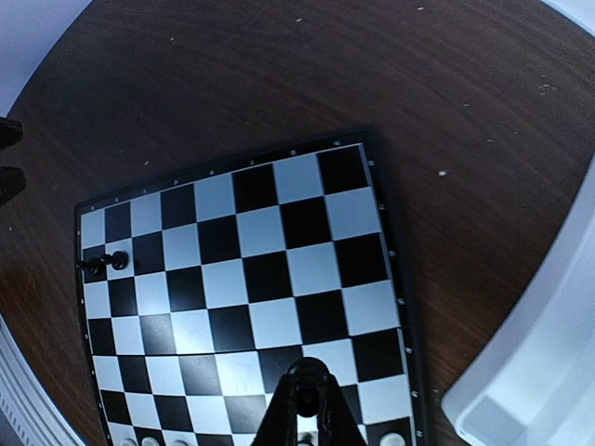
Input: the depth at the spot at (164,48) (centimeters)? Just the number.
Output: 29.1
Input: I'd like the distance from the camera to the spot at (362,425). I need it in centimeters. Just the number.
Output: 17.8
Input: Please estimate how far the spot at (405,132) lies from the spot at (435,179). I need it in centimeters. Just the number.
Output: 4.4
